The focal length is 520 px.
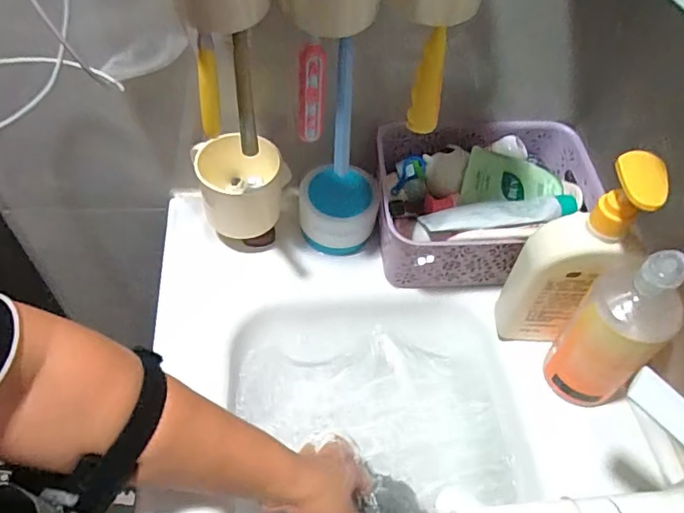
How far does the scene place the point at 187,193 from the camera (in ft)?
2.045

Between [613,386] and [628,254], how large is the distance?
0.450 feet

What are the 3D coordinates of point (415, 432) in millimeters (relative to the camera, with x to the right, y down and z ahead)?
(82, 195, 574)

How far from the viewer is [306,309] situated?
22.60 inches

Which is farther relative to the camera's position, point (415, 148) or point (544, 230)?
point (415, 148)

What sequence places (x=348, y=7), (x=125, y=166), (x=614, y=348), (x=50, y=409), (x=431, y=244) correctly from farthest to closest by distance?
1. (x=125, y=166)
2. (x=431, y=244)
3. (x=614, y=348)
4. (x=348, y=7)
5. (x=50, y=409)

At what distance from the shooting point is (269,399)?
0.523 metres

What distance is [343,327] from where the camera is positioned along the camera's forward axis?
1.941ft

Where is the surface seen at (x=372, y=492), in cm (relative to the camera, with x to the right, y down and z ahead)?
(2.9, 22.9, 50.0)

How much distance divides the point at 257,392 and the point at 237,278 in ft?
0.424

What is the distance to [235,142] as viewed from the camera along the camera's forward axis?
21.42 inches

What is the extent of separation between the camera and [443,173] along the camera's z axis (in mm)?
568

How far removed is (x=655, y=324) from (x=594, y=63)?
32.4cm

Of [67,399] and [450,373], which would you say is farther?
[450,373]

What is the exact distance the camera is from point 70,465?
0.313m

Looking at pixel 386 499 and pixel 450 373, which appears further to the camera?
pixel 450 373

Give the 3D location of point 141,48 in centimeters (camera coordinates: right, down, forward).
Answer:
(-17.7, -18.2, 45.1)

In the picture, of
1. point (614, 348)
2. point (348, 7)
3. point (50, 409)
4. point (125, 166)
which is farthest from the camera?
point (125, 166)

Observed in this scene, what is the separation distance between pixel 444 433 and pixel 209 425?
0.308m

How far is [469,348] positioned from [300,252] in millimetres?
227

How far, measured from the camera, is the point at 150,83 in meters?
0.470

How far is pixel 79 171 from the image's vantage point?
22.79 inches

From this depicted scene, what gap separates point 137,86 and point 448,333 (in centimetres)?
42.1
